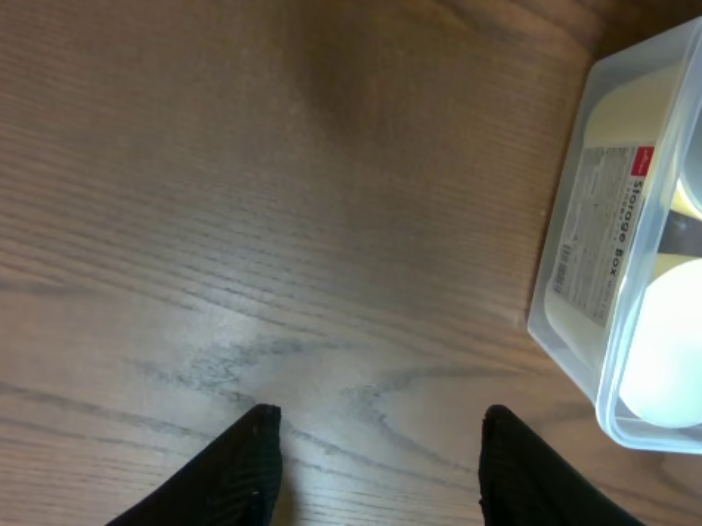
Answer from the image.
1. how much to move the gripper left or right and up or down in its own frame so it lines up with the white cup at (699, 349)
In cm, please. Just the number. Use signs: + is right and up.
[14, -5]
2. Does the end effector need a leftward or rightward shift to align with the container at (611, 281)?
right
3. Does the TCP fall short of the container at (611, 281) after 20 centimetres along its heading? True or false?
False.
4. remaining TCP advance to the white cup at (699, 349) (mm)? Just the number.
100
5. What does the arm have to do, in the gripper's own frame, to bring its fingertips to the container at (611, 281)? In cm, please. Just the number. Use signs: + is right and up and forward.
[10, -2, 11]
